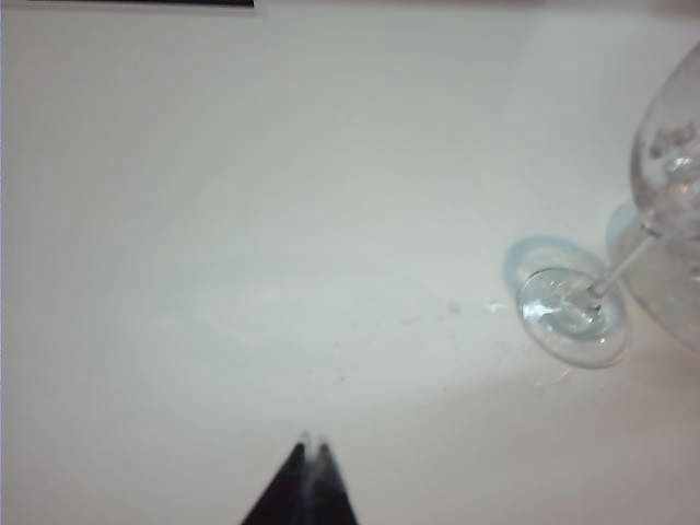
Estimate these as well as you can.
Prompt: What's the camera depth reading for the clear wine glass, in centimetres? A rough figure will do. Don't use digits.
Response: thirty-two centimetres

